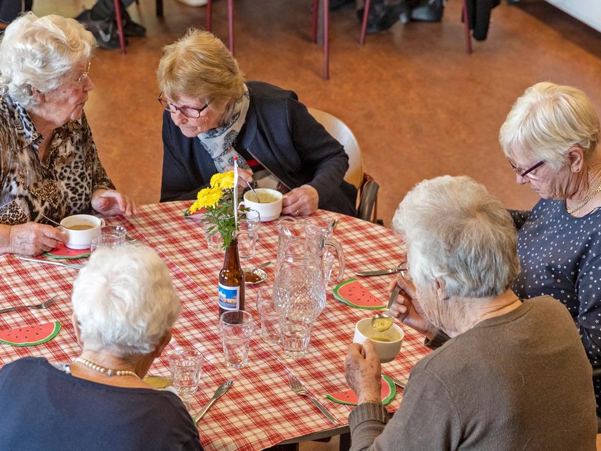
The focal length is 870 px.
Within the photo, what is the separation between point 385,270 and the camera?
2.78 meters

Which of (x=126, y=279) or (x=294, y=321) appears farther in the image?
(x=294, y=321)

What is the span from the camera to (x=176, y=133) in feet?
11.2

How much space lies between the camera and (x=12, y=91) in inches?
113

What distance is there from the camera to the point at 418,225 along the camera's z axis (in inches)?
75.9

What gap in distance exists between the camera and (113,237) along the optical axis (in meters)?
2.83

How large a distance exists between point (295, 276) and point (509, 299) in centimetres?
76

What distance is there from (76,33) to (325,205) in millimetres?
1133

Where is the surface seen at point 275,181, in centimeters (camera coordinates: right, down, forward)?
(-10, -17, 338)

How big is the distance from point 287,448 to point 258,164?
4.39ft

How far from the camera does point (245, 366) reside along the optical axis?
2.30 m

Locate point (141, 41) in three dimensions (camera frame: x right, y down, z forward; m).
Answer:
(-1.28, -1.48, 6.96)

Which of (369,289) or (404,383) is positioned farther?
(369,289)

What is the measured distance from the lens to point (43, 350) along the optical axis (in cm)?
229

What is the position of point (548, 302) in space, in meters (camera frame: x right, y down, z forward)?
(0.56, 0.17, 1.96)

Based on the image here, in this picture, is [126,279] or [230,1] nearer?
[126,279]

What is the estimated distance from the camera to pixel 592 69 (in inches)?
262

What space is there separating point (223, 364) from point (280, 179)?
3.99 ft

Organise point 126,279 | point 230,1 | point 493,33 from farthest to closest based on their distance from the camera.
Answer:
point 493,33, point 230,1, point 126,279

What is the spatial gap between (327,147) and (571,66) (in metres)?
3.93

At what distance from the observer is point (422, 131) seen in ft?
19.0

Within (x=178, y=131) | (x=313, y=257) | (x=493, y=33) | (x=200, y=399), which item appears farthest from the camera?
(x=493, y=33)

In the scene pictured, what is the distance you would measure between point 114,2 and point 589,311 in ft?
16.0
